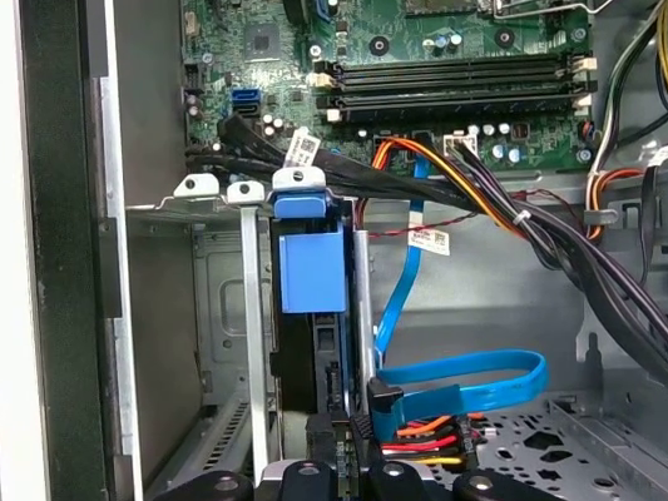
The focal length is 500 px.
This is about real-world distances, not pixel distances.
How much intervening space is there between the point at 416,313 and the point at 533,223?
4.07 inches

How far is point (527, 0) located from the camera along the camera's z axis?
11.47 inches

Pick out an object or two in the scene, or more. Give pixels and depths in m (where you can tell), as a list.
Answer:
- grey metal drive cage [227,315]: 0.319 m
- disk [310,273]: 0.165 m
- flat blue cable [474,396]

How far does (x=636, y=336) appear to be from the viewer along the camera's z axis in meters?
0.200

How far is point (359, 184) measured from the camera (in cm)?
24.2

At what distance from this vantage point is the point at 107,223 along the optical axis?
0.154 m

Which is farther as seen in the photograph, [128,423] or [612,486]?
[612,486]

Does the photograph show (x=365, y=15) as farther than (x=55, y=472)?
Yes

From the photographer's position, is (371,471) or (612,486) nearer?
(371,471)

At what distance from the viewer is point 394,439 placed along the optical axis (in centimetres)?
16.9

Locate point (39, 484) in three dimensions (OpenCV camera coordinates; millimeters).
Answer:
(-203, 161, 331)

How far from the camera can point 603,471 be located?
0.239 metres

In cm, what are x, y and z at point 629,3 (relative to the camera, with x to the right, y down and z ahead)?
(17.4, -14.6, 29.7)

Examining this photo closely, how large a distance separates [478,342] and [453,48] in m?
0.185

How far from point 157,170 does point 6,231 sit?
0.550 feet

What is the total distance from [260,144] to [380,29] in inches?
4.75

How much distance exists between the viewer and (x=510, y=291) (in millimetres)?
325

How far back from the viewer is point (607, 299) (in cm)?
20.9
